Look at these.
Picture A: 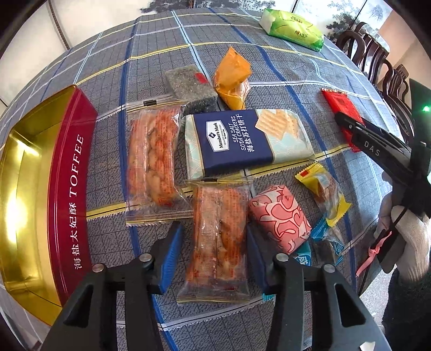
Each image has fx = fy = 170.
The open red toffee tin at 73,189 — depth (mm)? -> 105 mm
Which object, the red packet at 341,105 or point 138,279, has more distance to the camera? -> the red packet at 341,105
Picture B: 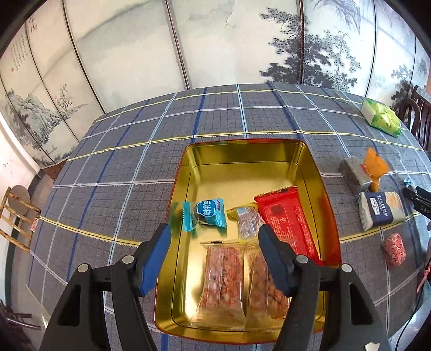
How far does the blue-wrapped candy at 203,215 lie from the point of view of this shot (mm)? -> 189 mm
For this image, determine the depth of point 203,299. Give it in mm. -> 136 mm
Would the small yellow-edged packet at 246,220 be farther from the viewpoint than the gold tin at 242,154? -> no
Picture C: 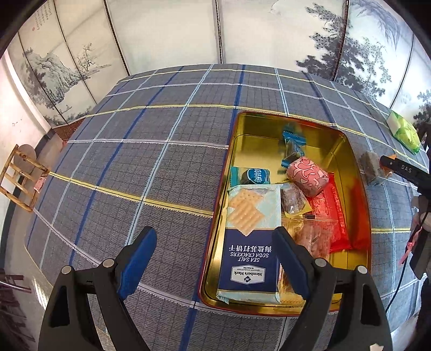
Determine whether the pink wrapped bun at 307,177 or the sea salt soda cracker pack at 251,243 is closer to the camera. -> the sea salt soda cracker pack
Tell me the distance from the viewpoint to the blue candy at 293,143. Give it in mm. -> 216 mm
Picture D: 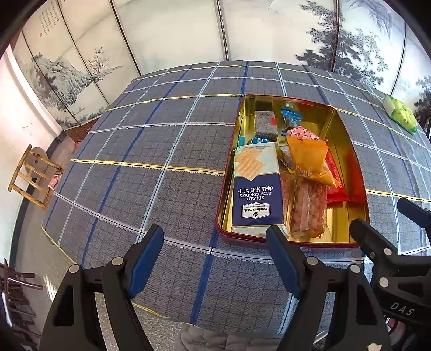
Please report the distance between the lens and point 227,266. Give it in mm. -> 174 mm
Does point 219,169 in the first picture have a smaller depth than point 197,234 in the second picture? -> yes
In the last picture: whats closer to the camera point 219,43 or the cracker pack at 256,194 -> the cracker pack at 256,194
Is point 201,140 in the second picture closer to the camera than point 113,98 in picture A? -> no
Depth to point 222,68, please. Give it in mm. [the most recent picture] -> 454 mm
